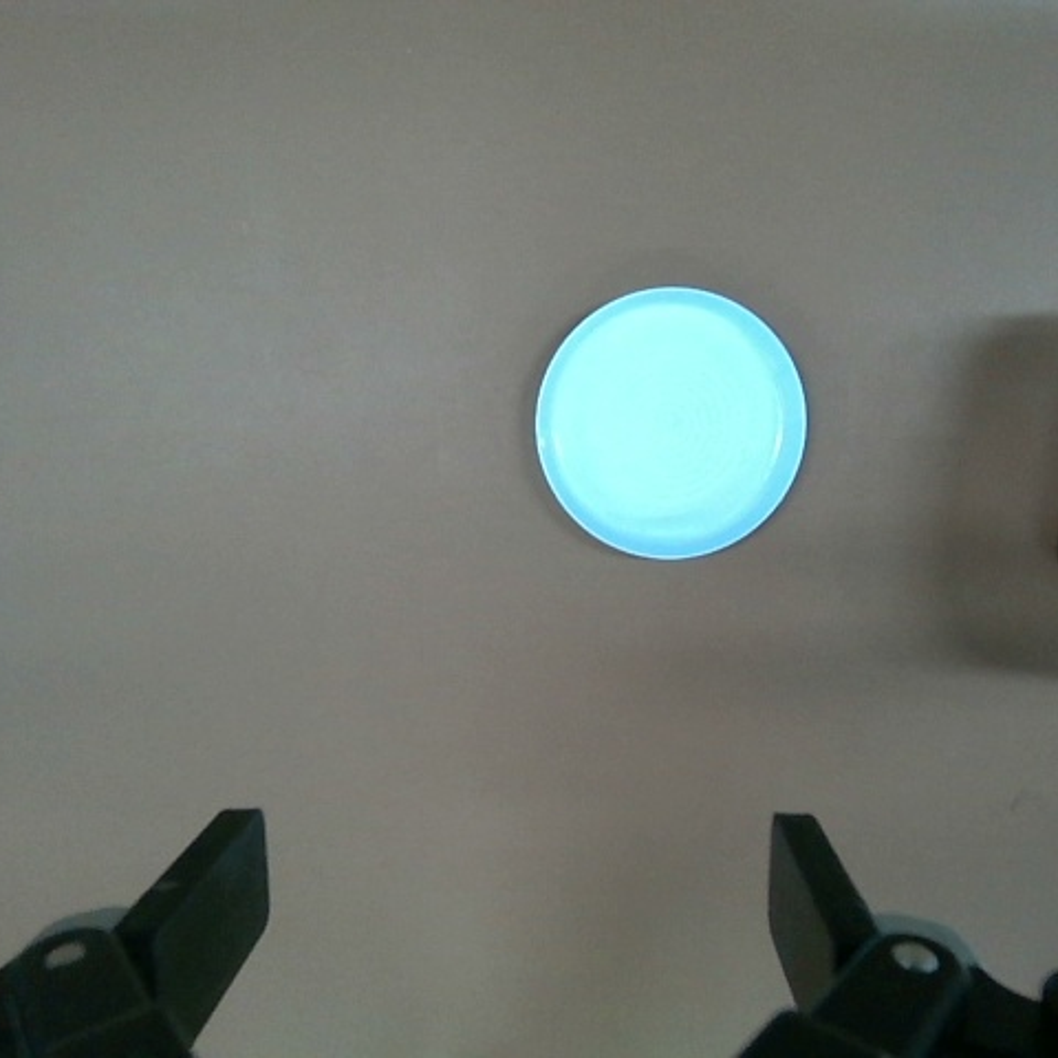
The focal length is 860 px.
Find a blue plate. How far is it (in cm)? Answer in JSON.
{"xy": [671, 422], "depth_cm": 60.0}
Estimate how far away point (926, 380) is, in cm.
60.1
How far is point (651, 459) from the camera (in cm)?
60.3
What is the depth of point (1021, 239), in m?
0.590
